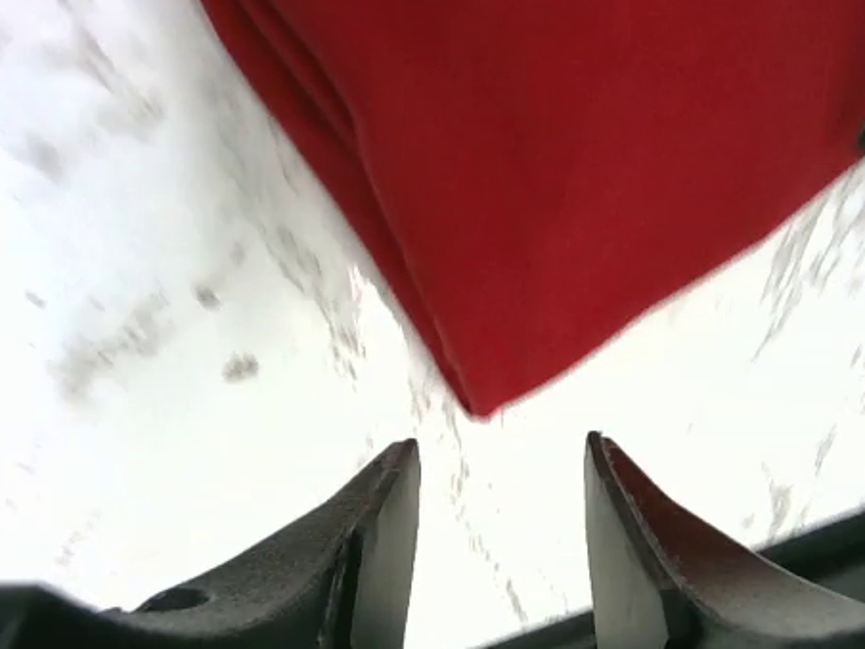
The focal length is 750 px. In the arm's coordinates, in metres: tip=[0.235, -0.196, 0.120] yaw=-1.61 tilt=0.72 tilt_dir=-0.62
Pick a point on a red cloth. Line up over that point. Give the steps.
Red cloth: pixel (557, 104)
Where the gripper would land: (351, 331)
Error right in the image: about 0.065 m
Error up in the image: about 0.072 m
Image right, in the arm's axes = (cos(yaw), sin(yaw)) = (cos(-1.61), sin(-1.61)) = (-0.039, -0.999)
Image up, in the arm's axes = (-sin(yaw), cos(yaw)) = (0.999, -0.039)
Move = error right * image right + error up * image up = 0.065 * (-0.039, -0.999) + 0.072 * (0.999, -0.039) = (0.069, -0.068) m
Target = tip + move = (0.235, -0.196) + (0.069, -0.068) = (0.304, -0.264) m
Length of the move = sqrt(0.069^2 + (-0.068)^2) = 0.097 m
Already lined up (within 0.02 m)? 0.097 >= 0.02, so no
